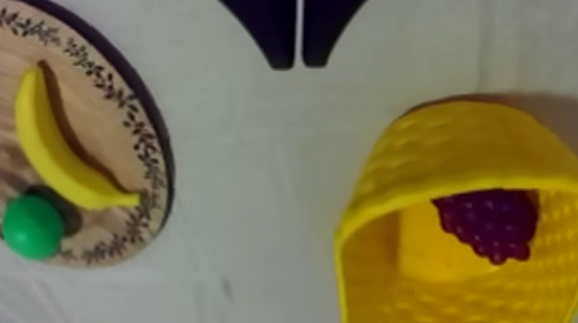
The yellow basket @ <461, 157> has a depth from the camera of 10.6 inches.
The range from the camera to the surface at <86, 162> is 16.7 inches.
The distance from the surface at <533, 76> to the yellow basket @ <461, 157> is 4.6 inches.
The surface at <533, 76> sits 12.8 inches from the camera.
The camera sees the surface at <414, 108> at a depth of 14.1 inches.
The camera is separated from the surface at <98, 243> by 19.1 inches.
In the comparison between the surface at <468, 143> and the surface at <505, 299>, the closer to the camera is the surface at <468, 143>.
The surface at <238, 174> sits 16.4 inches from the camera.
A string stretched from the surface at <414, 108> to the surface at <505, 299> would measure 8.4 inches.
